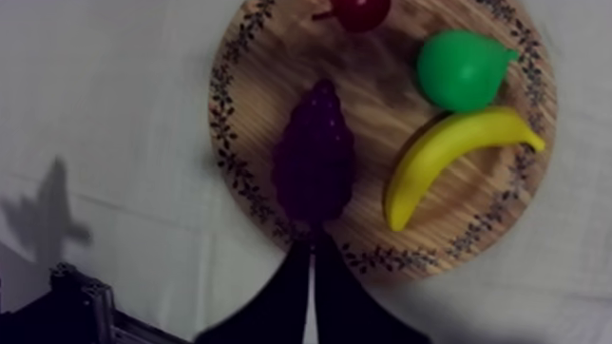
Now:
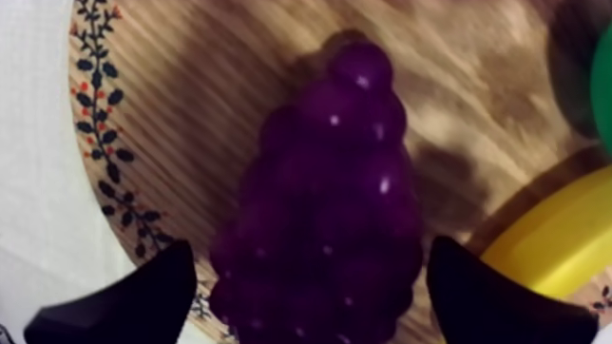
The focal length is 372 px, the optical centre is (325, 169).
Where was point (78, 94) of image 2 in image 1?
[212, 110]
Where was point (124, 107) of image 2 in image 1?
[234, 115]
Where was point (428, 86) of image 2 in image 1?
[356, 96]
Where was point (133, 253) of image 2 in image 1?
[231, 186]
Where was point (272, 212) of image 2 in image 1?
[294, 131]
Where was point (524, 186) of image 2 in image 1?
[412, 134]
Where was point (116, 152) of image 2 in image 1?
[229, 135]
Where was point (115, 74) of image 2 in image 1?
[231, 101]
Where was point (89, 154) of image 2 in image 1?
[215, 136]
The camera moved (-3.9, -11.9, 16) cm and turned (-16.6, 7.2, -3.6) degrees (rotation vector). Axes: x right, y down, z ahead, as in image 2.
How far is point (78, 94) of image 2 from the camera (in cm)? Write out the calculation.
Same point in image 1: (212, 110)
Lens distortion: too large to triangulate
Estimated depth ~ 11.6 cm
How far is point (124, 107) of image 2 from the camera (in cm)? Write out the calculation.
Same point in image 1: (234, 115)
Lens distortion: too large to triangulate
Estimated depth ~ 12.1 cm
